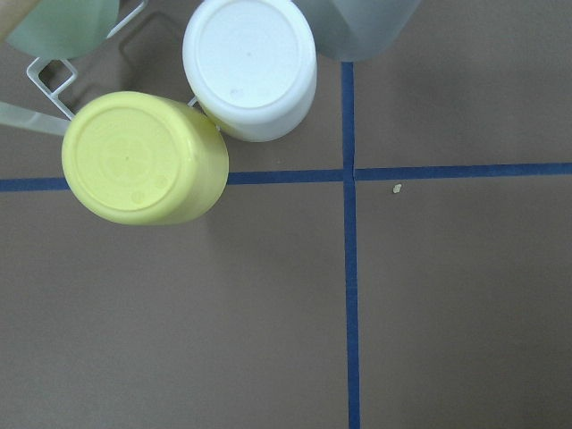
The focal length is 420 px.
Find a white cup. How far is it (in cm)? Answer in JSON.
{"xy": [248, 49], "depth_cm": 17.7}
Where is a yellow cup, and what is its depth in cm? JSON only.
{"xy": [146, 158], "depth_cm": 17.8}
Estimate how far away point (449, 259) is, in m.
0.35
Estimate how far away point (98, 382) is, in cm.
34.5
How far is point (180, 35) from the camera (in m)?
0.32
